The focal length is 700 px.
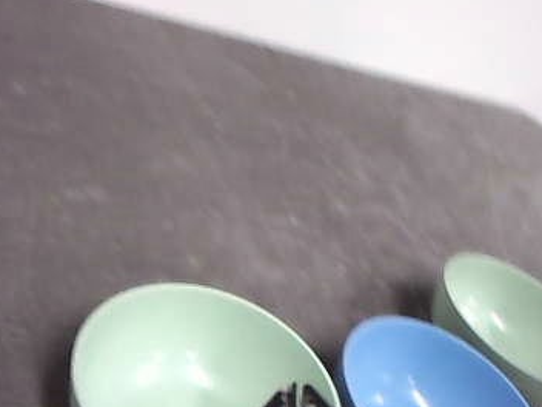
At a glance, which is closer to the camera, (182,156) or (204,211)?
(204,211)

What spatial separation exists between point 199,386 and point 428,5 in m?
0.724

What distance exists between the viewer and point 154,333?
0.372m

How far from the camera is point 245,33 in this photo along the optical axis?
0.874 meters

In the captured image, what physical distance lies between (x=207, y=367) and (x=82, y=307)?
0.085 m

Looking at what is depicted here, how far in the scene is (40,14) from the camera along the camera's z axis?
2.290 ft

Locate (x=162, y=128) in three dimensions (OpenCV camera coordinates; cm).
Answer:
(-9.5, -6.5, 62.4)

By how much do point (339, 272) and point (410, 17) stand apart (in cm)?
51.2

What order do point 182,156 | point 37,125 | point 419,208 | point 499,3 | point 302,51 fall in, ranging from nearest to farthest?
point 37,125 → point 182,156 → point 419,208 → point 302,51 → point 499,3

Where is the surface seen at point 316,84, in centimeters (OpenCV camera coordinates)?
(5.6, -14.7, 88.0)

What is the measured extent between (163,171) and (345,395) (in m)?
0.268

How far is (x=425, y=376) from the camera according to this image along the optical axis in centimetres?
45.2

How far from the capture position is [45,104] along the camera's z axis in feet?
1.887

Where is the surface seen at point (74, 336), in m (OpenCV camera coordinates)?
(-0.111, 0.075, 0.394)

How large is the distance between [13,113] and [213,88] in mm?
238

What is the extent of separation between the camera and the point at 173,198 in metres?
0.545

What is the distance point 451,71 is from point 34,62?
63.8 centimetres

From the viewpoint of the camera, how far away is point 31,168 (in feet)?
1.640

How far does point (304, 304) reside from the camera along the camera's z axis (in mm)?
508

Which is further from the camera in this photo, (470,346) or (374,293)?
(374,293)

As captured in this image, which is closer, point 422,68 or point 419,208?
point 419,208

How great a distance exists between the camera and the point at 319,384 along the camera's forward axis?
0.371 meters

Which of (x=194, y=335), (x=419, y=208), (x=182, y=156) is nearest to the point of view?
(x=194, y=335)
